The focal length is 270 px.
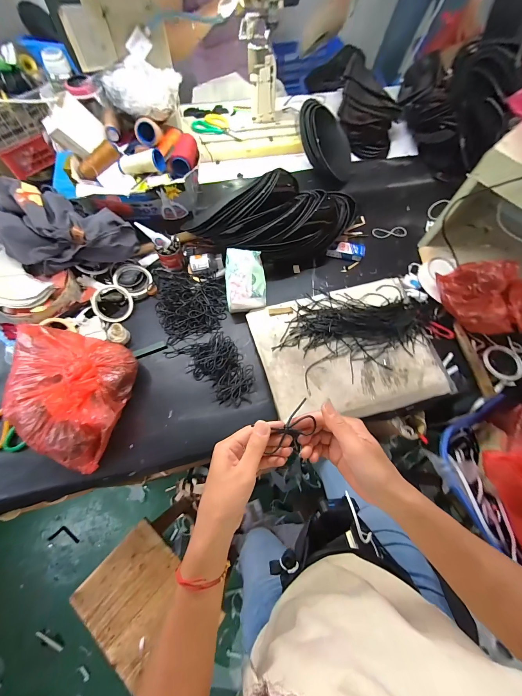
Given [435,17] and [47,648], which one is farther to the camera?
[435,17]

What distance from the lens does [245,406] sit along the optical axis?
635 mm

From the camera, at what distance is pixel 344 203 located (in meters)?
0.71

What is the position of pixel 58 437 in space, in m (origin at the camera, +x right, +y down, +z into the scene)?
(-0.376, 0.166, 0.500)

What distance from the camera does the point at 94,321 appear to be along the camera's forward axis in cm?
66.6

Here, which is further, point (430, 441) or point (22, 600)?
point (22, 600)

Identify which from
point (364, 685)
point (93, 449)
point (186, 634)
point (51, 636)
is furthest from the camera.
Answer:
point (51, 636)

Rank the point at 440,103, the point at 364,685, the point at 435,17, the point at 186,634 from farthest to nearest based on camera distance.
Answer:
the point at 435,17 > the point at 440,103 > the point at 186,634 > the point at 364,685

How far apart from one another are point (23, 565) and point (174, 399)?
117.1 centimetres

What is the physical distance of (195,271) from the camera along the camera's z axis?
710mm

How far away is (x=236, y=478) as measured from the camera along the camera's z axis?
26.0 centimetres

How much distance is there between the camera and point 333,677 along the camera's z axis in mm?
184

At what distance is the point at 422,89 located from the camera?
2.913ft

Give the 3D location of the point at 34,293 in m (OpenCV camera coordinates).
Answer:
(-0.548, -0.132, 0.652)

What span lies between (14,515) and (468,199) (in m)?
1.50

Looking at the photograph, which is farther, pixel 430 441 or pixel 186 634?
pixel 430 441

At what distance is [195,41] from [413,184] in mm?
1010

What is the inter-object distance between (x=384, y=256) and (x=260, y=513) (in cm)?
108.6

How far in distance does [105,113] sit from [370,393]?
92.3 centimetres

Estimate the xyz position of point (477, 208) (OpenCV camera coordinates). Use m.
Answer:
(0.694, -0.445, 0.862)

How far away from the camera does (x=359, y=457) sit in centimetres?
26.9

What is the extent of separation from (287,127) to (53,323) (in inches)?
34.87

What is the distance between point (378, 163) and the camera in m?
0.84
